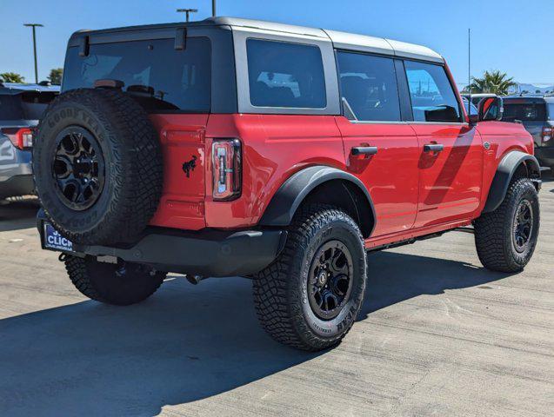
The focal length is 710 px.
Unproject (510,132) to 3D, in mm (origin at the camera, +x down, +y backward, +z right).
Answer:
(-678, -6305, 2077)

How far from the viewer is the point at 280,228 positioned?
12.8 ft

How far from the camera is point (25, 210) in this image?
1037 cm

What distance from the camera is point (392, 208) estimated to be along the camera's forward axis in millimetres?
4859

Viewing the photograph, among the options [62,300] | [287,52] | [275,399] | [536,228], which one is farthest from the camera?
[536,228]

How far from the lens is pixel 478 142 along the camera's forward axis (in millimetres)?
5785

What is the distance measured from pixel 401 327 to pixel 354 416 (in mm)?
1437

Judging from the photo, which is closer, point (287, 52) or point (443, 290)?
point (287, 52)

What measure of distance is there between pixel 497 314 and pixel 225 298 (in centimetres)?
199

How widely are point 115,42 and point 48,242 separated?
131 centimetres

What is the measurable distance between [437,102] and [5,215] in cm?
673

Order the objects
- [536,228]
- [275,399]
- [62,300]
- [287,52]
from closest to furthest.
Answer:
[275,399] → [287,52] → [62,300] → [536,228]

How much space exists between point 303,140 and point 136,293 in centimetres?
196

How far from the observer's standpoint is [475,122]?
19.0 ft

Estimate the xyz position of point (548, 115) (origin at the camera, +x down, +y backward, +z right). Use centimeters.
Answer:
(-188, -1439, 552)

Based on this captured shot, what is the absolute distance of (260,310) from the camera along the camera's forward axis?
400cm

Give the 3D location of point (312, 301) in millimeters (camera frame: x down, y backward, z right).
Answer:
(535, -4090, 206)

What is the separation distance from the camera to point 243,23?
12.8 feet

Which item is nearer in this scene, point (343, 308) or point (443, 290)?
point (343, 308)

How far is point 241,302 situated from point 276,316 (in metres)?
1.39

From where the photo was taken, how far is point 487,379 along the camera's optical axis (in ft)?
12.3

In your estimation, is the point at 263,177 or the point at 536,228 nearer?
the point at 263,177

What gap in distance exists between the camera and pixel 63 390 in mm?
3609
